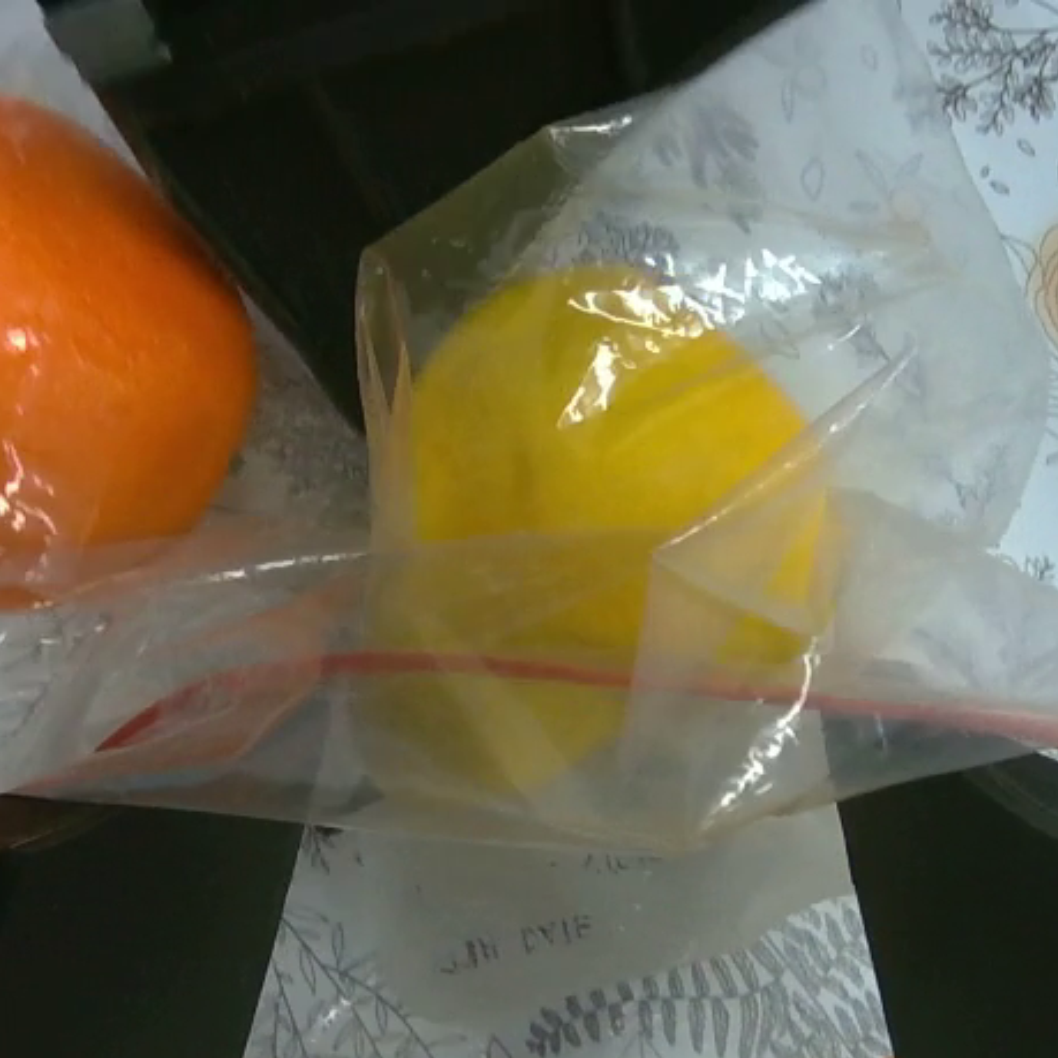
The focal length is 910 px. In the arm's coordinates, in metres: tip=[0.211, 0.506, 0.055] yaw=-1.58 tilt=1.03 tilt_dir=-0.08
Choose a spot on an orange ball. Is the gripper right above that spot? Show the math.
Orange ball: at (26, 346)
Going straight down, the gripper lands at: (554, 684)
Error right in the image ≈ -0.073 m
Error up in the image ≈ 0.041 m
Image right, in the arm's axes = (cos(yaw), sin(yaw)) = (cos(-1.58), sin(-1.58)) = (-0.009, -1.000)
Image up, in the arm's axes = (-sin(yaw), cos(yaw)) = (1.000, -0.009)
Move = error right * image right + error up * image up = -0.073 * (-0.009, -1.000) + 0.041 * (1.000, -0.009) = (0.042, 0.073) m
New position = tip + move = (0.211, 0.506) + (0.042, 0.073) = (0.253, 0.579) m
Length of the move = sqrt(0.042^2 + 0.073^2) = 0.084 m
Lined up (within 0.02 m)? 0.084 >= 0.02, so no
